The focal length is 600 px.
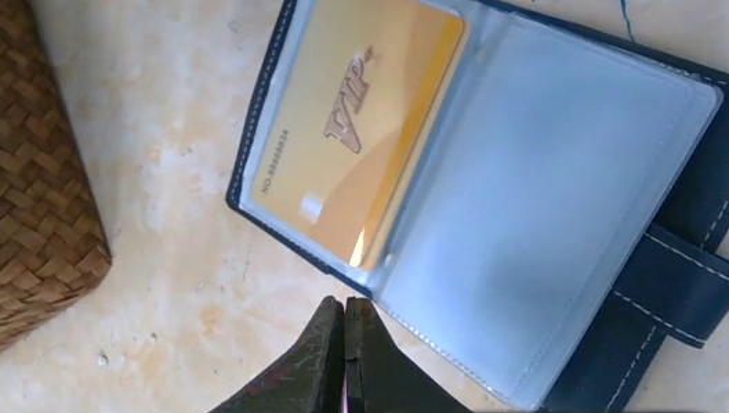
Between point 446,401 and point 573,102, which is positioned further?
point 573,102

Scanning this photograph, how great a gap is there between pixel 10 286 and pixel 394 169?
181 mm

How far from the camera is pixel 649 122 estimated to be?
0.473 ft

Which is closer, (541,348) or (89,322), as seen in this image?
(541,348)

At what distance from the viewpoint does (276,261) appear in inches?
9.08

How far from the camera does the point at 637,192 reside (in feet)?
0.478

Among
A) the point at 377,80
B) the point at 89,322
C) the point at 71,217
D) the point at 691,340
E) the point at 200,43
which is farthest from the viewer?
the point at 89,322

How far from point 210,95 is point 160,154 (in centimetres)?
3.9

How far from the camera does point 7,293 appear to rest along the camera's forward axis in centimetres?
25.7

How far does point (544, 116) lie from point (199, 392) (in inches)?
7.35

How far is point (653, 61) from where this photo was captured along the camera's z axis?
0.146 metres

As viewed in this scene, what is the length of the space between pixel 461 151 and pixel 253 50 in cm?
10.2

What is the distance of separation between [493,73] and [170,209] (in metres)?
0.158

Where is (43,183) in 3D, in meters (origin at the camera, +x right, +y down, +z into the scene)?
(-0.148, -0.011, 0.275)

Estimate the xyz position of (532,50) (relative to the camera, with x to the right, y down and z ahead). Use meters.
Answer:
(0.046, -0.042, 0.163)

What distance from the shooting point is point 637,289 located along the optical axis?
14.7cm

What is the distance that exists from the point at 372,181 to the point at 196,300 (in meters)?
0.108

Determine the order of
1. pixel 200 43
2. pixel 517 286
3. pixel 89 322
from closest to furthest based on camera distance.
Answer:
pixel 517 286, pixel 200 43, pixel 89 322

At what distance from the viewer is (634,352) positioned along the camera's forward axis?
0.156m

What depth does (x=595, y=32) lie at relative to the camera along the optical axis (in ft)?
0.524

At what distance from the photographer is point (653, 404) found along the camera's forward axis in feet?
0.522

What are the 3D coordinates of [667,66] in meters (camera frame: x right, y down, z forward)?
(0.073, -0.034, 0.144)

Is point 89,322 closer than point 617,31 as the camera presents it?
No
